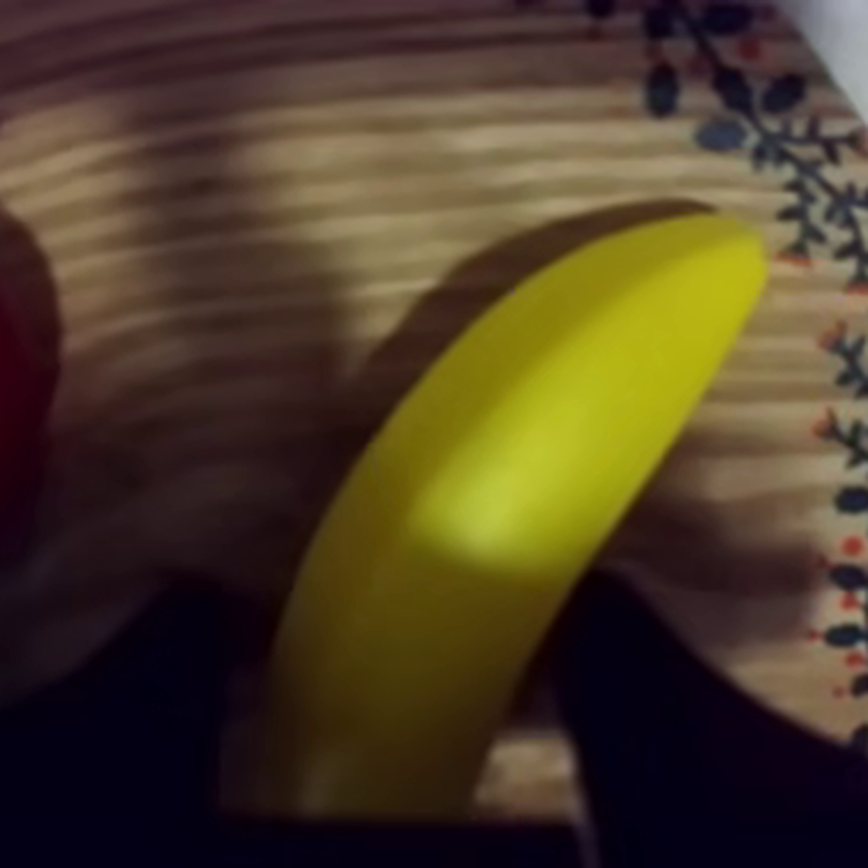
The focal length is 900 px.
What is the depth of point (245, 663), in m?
0.137
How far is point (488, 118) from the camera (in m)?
0.114
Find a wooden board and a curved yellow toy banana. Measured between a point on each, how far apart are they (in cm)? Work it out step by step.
Wooden board: pixel (287, 174), depth ≈ 11.7 cm
Curved yellow toy banana: pixel (509, 462), depth ≈ 9.7 cm
Offset in the image plane ≈ 4.7 cm
Depth offset = 11.7 - 9.7 = 2.0 cm
Straight-line distance = √(offset in the image plane² + depth offset²) = √(4.7² + 2.0²) = 5.1 cm
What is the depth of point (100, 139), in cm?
11.3
